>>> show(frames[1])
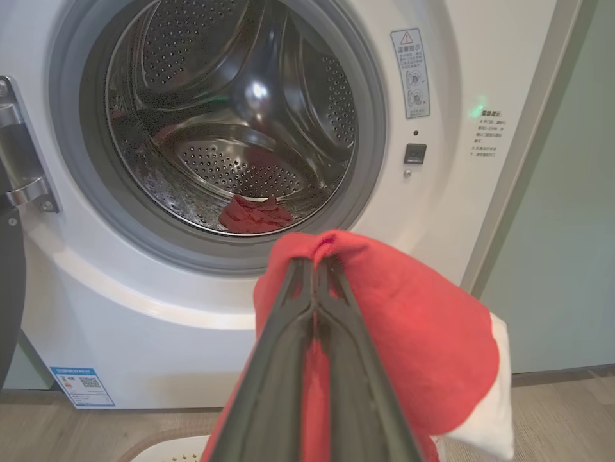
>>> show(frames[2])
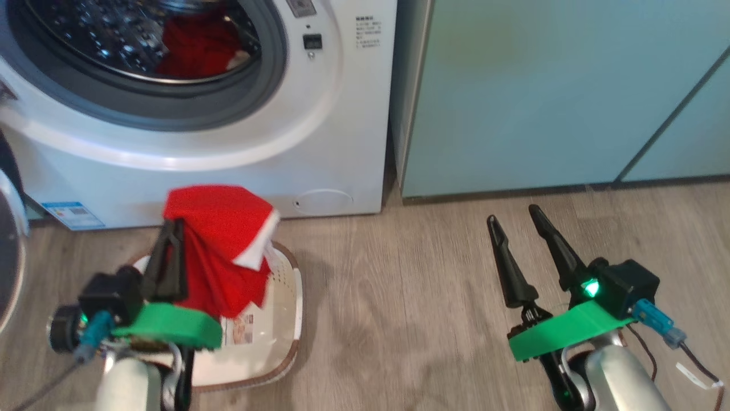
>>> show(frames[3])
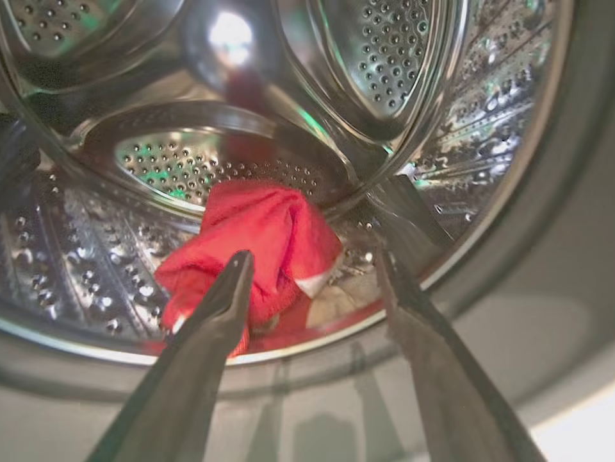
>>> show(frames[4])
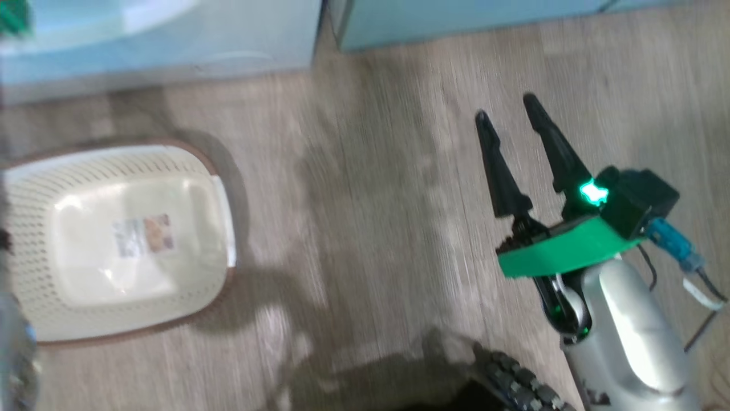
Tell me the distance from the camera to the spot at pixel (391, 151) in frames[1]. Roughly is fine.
34 cm.
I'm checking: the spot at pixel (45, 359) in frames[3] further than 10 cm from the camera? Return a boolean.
True
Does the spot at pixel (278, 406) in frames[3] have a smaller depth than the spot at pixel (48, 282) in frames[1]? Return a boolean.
True
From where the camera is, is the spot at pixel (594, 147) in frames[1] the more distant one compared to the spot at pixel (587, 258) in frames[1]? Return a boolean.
False
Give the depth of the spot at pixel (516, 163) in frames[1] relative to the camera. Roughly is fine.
34 cm.
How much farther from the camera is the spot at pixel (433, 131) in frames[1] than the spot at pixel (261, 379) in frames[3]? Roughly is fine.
11 cm.
